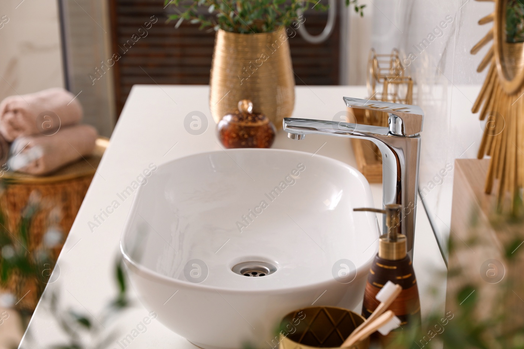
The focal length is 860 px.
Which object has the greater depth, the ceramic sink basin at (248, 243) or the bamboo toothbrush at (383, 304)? The ceramic sink basin.
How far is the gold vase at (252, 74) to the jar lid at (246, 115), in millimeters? 126 millimeters.
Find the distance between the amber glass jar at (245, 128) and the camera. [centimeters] 166.1 centimeters.
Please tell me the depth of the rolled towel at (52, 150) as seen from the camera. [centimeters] 219.2 centimeters.
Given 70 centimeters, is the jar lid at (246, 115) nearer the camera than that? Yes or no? No.
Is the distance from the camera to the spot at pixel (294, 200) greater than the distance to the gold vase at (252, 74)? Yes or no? No.
